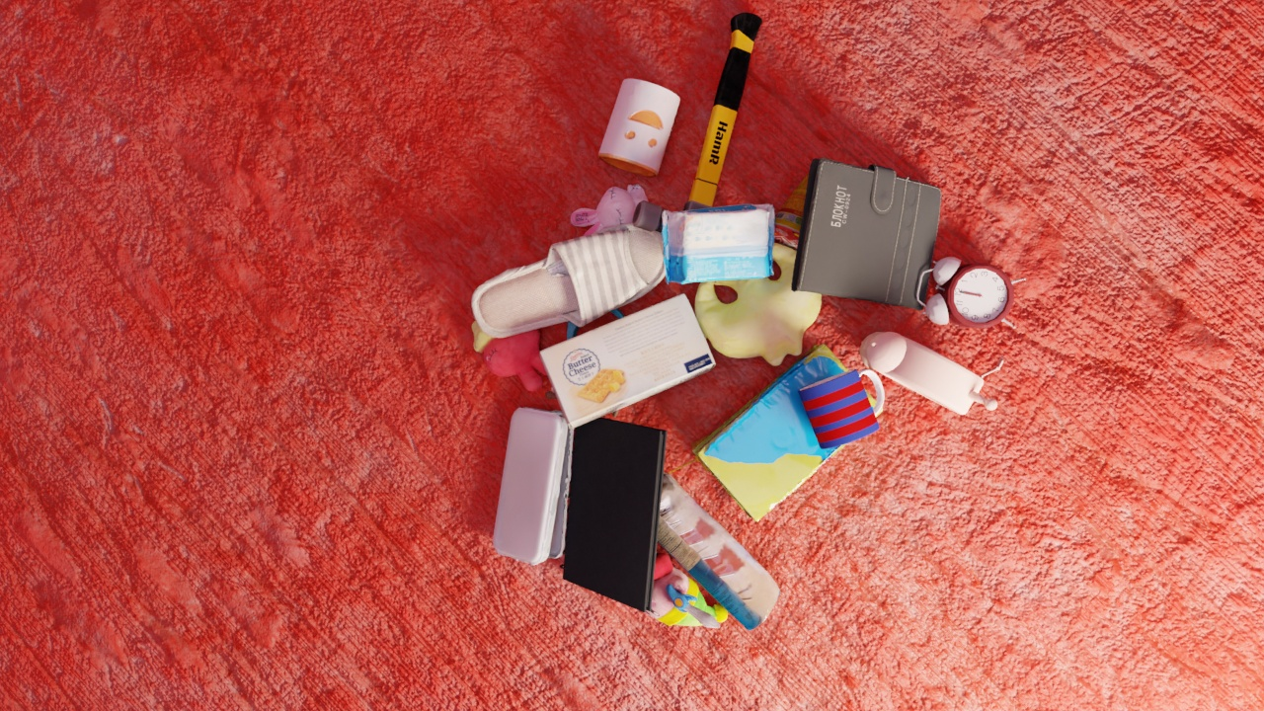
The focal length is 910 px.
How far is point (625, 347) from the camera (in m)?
1.159
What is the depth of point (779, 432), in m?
1.129
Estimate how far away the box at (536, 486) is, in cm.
123.5
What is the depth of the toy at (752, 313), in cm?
118.5
